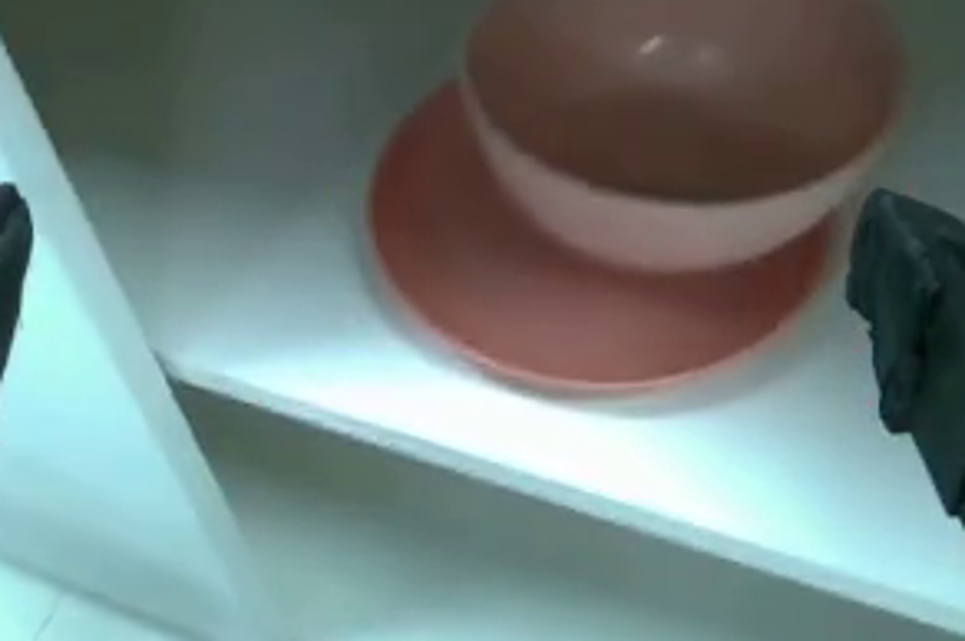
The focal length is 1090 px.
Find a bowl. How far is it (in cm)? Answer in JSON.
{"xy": [682, 80], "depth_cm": 38.7}
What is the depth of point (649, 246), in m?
0.33
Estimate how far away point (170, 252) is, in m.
0.41
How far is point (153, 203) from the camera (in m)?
0.42
